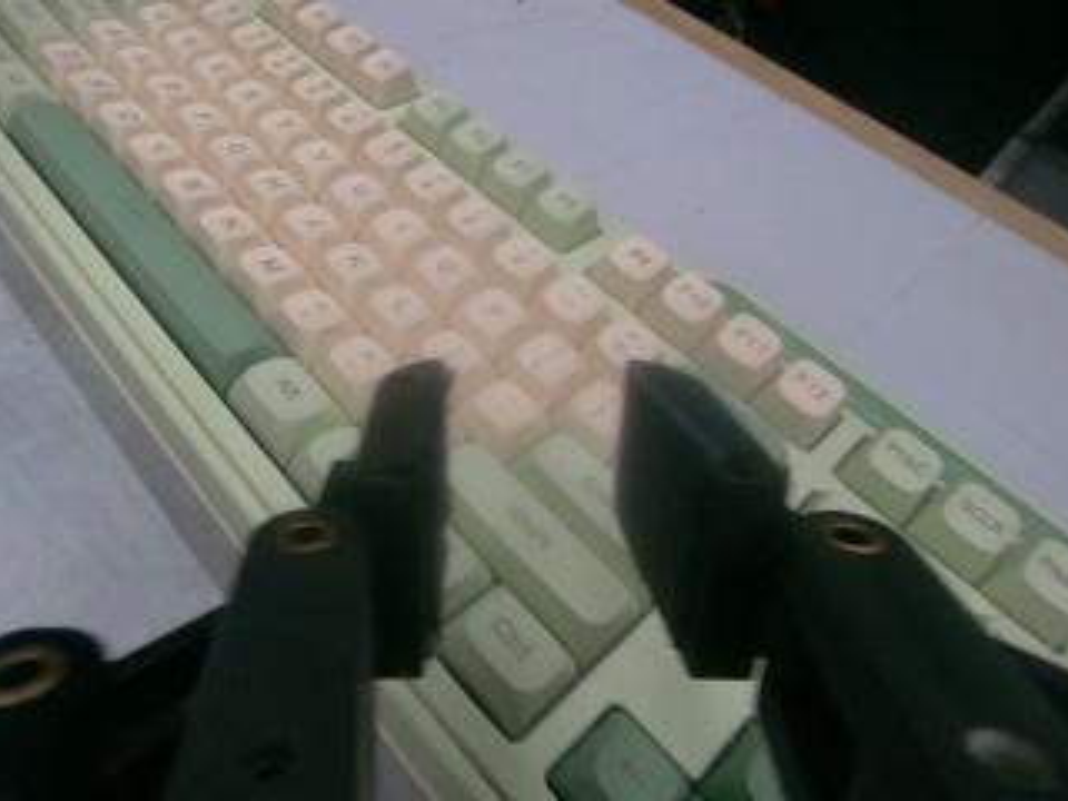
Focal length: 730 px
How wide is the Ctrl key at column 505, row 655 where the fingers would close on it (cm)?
2.1 centimetres
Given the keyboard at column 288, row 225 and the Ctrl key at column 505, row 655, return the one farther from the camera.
the keyboard
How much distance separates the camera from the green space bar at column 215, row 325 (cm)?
16.5 centimetres
